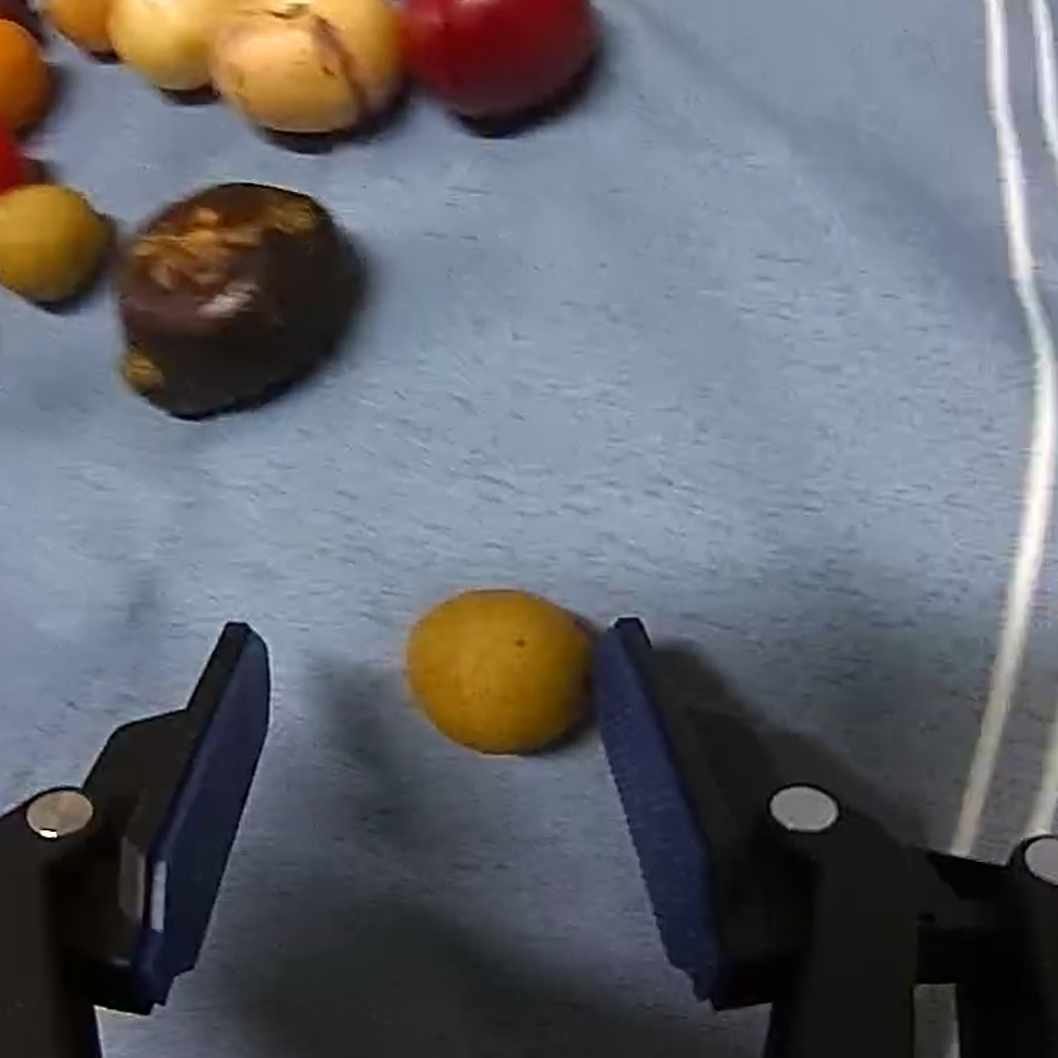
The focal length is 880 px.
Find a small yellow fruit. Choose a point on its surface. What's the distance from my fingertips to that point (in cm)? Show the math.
Where the fingertips would meet: pixel (443, 663), depth ≈ 12.9 cm
Small yellow fruit: pixel (498, 669), depth ≈ 11.8 cm
Forward = object depth − fingertip depth = 11.8 − 12.9 = -1.1 cm
Right of the fingertips ≈ 0.8 cm
Down from the fingertips ≈ -0.2 cm
Straight-line distance = √(forward² + right² + down²) = √((-1.1)² + 0.8² + (-0.2)²) = 1.4 cm
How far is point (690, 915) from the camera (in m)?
0.07
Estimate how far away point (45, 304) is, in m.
0.19
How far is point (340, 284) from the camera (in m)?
0.16
